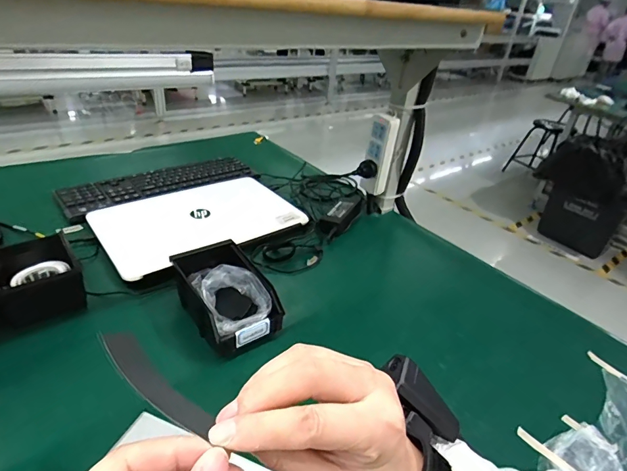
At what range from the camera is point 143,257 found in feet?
2.23

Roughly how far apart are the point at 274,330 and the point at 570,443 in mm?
391

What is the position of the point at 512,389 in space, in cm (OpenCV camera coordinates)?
(27.8, 21.5, 55.2)

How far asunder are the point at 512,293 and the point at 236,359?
481mm

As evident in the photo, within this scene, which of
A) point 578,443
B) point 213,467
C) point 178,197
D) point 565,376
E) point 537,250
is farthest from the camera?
point 537,250

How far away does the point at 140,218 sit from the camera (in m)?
0.77

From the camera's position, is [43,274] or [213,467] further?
[43,274]

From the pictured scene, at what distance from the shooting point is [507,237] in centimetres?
248.7

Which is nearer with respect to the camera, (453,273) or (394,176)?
(453,273)

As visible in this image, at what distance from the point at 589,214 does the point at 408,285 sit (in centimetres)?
232.3

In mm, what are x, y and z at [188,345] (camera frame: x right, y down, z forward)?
(-177, 154, 556)

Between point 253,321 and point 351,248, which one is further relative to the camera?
point 351,248

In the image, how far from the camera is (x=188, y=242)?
0.73 metres

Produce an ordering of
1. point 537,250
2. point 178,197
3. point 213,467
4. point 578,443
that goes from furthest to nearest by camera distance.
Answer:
point 537,250 > point 178,197 > point 578,443 > point 213,467

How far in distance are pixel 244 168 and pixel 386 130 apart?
15.52 inches

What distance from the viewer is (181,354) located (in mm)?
543

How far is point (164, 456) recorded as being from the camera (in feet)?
0.56

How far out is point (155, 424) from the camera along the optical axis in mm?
328

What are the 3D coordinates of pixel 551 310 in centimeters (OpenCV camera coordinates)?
(40.7, 12.7, 67.4)

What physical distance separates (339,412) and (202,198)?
28.65 inches

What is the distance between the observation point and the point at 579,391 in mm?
560

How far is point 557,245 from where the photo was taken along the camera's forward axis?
7.874ft

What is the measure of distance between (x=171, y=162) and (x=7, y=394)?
30.79 inches
